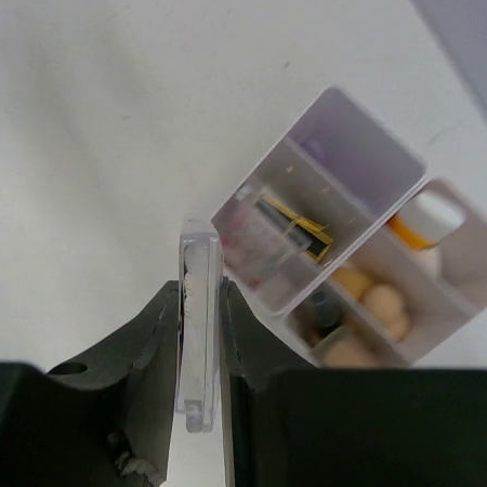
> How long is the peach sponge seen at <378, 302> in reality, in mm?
45 mm
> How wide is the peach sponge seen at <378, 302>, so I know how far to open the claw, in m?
0.028 m
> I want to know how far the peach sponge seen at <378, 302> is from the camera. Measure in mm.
352 mm
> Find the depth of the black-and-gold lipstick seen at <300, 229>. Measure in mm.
359 mm
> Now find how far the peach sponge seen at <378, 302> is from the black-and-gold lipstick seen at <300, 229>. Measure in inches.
3.5 in
